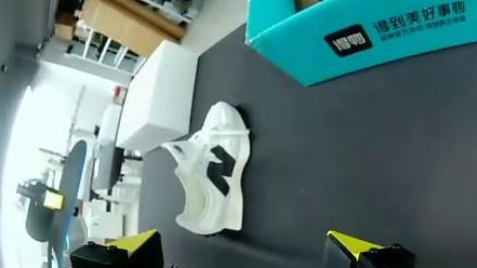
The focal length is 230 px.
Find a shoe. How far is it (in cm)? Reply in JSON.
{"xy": [213, 158], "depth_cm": 44.4}
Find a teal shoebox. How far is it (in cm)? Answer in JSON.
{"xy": [420, 23], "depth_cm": 19.1}
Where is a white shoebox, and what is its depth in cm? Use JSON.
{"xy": [155, 118], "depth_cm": 60.6}
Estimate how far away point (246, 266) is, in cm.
42.0
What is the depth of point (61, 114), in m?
3.451
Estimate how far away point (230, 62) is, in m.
0.600
